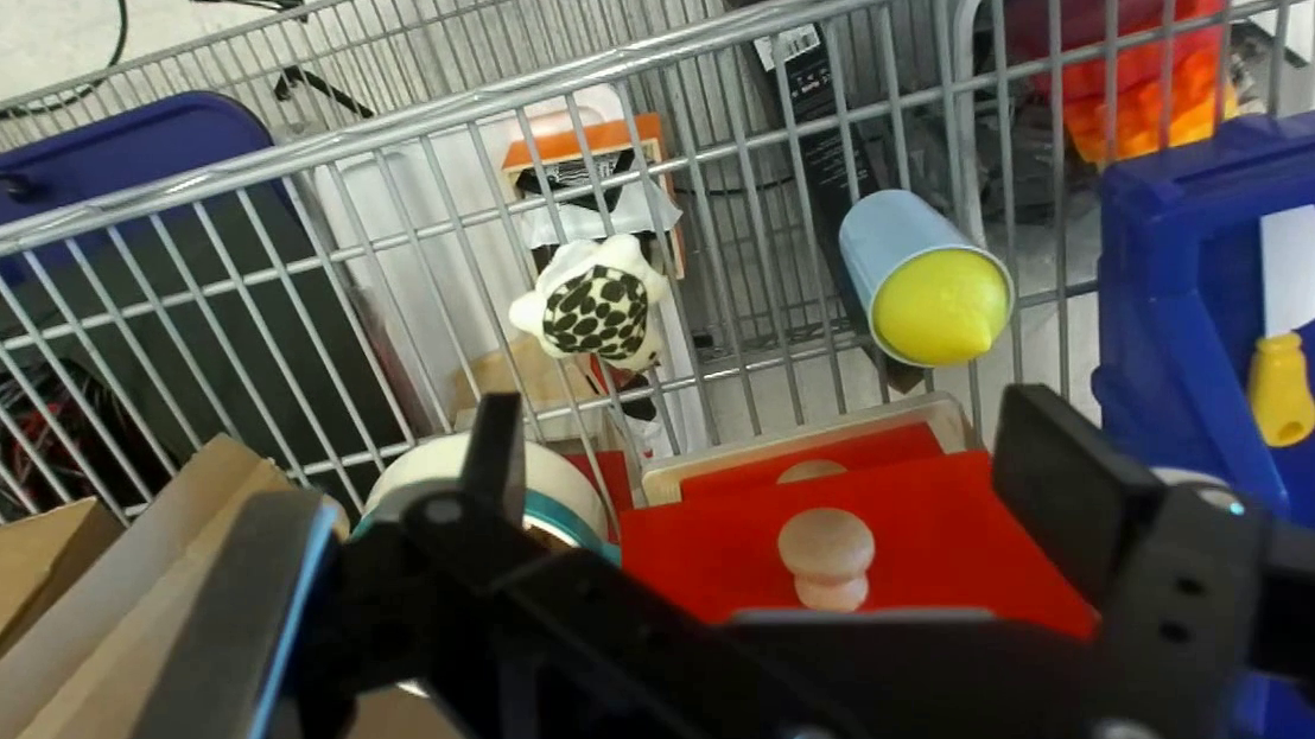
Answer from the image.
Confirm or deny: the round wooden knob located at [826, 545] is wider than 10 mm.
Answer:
yes
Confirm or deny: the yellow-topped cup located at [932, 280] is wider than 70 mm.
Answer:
no
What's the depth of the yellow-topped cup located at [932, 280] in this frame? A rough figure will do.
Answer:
292 mm
